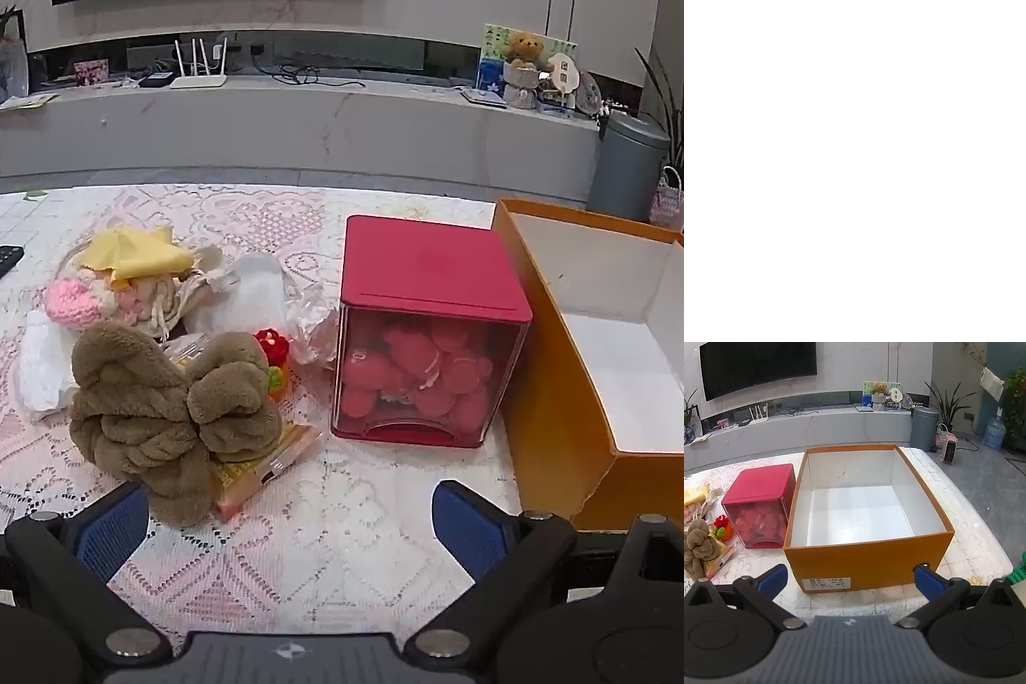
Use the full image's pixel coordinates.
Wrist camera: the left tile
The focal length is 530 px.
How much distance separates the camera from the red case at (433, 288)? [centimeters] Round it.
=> Roughly 33 centimeters.
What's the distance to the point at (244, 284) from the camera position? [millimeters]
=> It's roughly 418 millimeters from the lens.
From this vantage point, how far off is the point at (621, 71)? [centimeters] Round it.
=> The point at (621, 71) sits about 173 centimeters away.
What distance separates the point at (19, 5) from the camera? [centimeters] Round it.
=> I'd estimate 151 centimeters.
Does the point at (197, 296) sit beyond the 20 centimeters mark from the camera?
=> yes
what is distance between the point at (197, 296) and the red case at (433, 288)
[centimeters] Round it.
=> My estimate is 19 centimeters.
